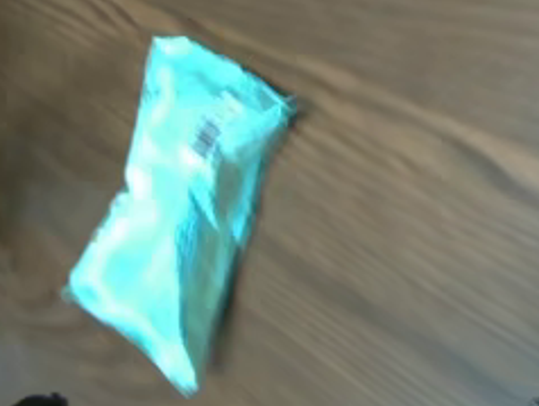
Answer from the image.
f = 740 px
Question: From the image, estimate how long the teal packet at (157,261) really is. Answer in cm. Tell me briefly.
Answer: Tip to tip, the teal packet at (157,261) measures about 12.2 cm.

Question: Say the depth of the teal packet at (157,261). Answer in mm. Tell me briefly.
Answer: The teal packet at (157,261) appears at a camera distance of 299 mm.

